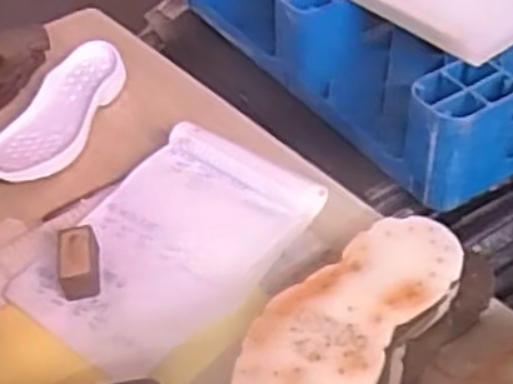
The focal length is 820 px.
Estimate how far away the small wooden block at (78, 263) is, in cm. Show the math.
Edge pixels: (76, 226), (79, 300)
Physical size: about 7.4 cm
Size in the image = sqrt((79 - 76)^2 + (300 - 226)^2) = 74 px
Depth = focal length * physical size / size in the image = 820 * 7.4 / 74 = 82.0 cm
